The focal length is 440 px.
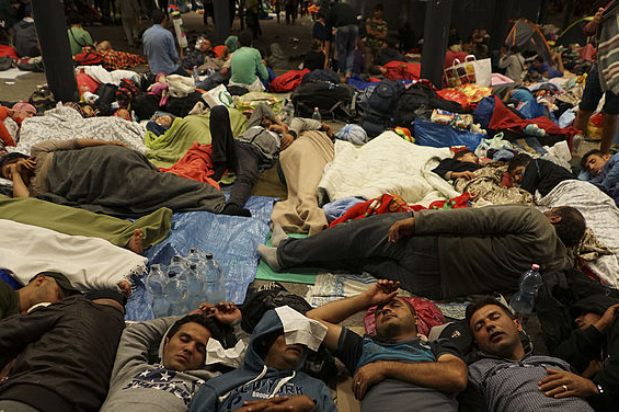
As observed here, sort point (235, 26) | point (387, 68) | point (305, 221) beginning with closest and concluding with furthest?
point (305, 221) < point (387, 68) < point (235, 26)

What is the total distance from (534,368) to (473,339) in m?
0.36

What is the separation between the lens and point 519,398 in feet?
6.42

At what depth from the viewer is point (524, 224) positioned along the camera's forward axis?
9.57 ft

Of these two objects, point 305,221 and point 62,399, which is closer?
point 62,399

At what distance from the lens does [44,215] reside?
3.55 metres

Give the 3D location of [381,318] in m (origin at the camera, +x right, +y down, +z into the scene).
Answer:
(0.39, 0.60, 2.31)

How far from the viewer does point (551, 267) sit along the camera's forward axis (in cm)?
295

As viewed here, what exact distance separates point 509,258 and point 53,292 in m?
2.90

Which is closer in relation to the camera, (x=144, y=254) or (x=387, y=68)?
(x=144, y=254)

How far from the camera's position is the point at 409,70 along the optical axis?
8871 millimetres

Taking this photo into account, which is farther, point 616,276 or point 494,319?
point 616,276

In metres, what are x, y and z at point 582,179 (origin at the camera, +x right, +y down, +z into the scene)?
(2.87, -0.28, 4.53)

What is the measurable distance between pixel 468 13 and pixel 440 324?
40.1 ft

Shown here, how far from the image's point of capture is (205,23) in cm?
1743

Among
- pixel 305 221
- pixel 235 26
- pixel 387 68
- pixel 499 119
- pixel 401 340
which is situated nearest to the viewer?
pixel 401 340

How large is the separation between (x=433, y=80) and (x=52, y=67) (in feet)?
18.7

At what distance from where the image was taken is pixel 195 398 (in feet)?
6.52

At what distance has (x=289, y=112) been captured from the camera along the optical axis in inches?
262

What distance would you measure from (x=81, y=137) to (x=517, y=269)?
4678 millimetres

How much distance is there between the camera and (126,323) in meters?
2.72

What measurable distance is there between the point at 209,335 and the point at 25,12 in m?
12.7

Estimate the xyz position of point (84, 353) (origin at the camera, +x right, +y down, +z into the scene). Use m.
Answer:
(-1.06, 0.70, 2.13)
